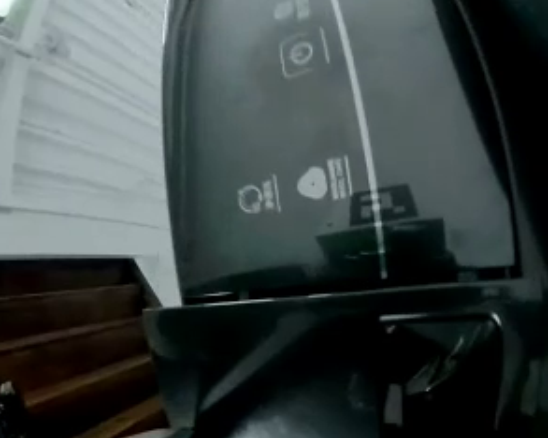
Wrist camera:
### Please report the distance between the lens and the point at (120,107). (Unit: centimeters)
Roughly 235.3cm

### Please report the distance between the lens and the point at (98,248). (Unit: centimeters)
Roughly 163.4cm

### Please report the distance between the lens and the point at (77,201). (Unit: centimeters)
Roughly 181.0cm

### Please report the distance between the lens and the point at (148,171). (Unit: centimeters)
Roughly 253.2cm

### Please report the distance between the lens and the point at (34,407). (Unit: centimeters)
Roughly 79.9cm

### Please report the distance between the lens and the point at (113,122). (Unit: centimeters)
Roughly 225.1cm

